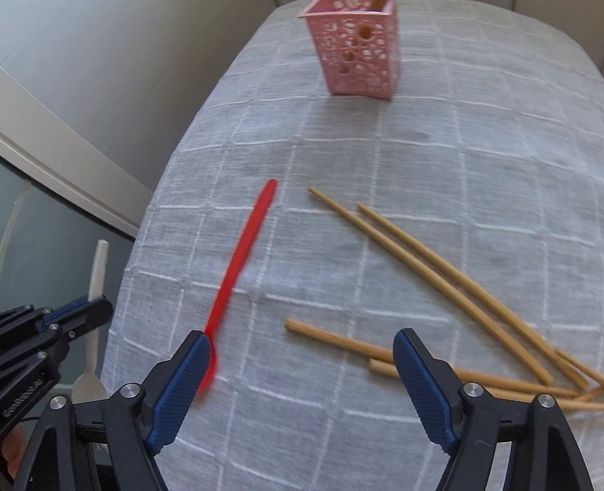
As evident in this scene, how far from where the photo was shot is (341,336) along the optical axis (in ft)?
0.591

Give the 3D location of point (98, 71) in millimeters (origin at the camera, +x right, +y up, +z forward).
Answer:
(-351, 324, 320)

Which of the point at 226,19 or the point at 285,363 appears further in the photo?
the point at 226,19

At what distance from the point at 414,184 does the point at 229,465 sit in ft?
0.842

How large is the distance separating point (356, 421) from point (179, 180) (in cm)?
26.8

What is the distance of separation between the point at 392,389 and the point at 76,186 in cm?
41.0

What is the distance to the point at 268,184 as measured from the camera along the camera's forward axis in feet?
0.768

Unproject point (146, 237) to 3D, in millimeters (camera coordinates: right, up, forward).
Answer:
(-156, 21, 258)

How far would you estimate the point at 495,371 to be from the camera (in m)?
0.142

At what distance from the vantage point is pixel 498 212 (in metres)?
0.172

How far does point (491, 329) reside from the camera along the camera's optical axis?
0.150m

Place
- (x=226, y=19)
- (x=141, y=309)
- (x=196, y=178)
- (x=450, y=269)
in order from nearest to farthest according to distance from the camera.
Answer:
(x=450, y=269), (x=141, y=309), (x=196, y=178), (x=226, y=19)

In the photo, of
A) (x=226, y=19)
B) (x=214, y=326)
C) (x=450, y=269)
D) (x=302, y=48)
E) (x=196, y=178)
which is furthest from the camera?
(x=226, y=19)

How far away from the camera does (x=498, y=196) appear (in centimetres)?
17.5

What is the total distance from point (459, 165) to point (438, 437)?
20.2 cm

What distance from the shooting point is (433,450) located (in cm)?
14.0

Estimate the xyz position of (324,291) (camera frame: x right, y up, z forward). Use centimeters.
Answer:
(1.6, -2.2, 19.3)

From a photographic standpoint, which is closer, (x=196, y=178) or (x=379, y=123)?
(x=379, y=123)

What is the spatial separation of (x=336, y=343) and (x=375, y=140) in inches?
6.48

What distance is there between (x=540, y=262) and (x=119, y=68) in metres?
0.646

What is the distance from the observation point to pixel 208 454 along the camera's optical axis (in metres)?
0.178

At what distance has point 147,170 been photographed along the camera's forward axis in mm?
506
